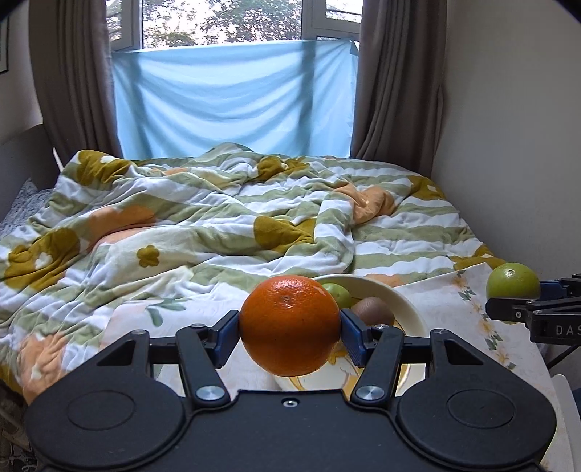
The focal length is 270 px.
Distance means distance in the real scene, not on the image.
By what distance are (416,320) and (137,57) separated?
5.133ft

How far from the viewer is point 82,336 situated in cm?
46.5

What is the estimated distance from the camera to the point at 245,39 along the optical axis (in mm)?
1013

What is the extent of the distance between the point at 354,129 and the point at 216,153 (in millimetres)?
705

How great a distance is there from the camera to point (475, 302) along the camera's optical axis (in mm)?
358

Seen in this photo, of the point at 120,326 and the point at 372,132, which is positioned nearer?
the point at 120,326

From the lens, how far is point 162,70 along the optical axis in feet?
3.365

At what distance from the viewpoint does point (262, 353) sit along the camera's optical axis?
12.2 cm

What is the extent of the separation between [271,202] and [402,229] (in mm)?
439

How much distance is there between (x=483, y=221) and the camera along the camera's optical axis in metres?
0.899

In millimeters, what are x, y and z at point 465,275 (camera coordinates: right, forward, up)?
(303, 398, -38)

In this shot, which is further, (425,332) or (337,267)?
(337,267)

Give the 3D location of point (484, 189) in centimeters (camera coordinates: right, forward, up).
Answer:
(78.2, 86.2, 25.9)

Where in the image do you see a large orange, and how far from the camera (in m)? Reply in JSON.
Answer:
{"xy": [291, 325], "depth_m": 0.118}

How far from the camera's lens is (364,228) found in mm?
815

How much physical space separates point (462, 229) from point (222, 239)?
30.55 inches

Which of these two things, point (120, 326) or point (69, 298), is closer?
point (120, 326)

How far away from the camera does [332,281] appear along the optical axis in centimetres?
35.0
